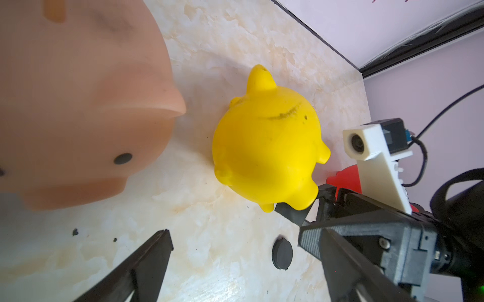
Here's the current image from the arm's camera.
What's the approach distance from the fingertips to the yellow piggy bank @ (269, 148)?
0.048 m

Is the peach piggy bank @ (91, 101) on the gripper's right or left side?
left

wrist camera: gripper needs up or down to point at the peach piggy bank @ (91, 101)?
up

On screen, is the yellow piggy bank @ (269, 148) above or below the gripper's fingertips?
above

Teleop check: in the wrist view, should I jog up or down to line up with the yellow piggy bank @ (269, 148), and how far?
up 0.030 m

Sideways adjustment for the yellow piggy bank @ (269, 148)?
right 0.019 m

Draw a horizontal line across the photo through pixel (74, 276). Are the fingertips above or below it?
above

